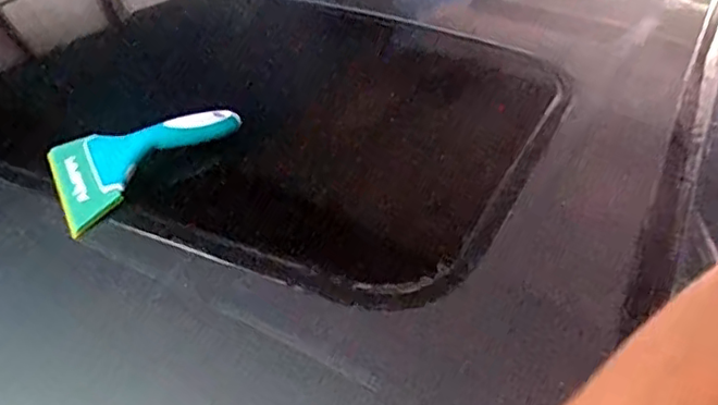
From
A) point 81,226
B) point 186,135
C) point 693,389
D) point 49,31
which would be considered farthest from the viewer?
point 49,31

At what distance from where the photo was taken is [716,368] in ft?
0.92

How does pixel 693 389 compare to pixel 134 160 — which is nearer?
pixel 693 389

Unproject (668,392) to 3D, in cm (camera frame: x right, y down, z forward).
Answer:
(12.7, 7.8, 27.2)

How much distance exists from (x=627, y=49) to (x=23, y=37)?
69.24 inches

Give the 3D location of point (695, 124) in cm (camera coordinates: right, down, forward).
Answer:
(32.3, -7.5, 63.7)

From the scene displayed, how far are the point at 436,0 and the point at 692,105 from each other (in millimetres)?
1185

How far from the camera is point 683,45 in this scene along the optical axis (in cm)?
121.2

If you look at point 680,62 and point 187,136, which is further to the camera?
point 680,62

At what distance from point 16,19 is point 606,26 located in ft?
5.65

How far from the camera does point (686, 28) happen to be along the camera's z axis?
3.872 feet

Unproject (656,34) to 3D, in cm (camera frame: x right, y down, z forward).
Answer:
(52.9, -29.9, 118.0)

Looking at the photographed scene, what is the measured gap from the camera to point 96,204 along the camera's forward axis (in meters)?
0.56

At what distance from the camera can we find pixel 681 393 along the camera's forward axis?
27.2cm

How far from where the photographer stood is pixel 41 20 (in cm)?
206.0

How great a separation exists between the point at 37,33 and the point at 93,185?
174.9cm

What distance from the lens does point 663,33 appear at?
1.19 m

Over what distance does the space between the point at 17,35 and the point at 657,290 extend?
6.664 feet

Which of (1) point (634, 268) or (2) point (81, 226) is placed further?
(1) point (634, 268)

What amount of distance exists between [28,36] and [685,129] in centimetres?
201.4

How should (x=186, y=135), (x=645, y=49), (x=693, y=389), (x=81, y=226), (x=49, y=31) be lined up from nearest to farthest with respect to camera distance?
1. (x=693, y=389)
2. (x=81, y=226)
3. (x=186, y=135)
4. (x=645, y=49)
5. (x=49, y=31)

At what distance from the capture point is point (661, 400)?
0.27 m

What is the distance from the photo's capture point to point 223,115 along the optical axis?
62.9 centimetres
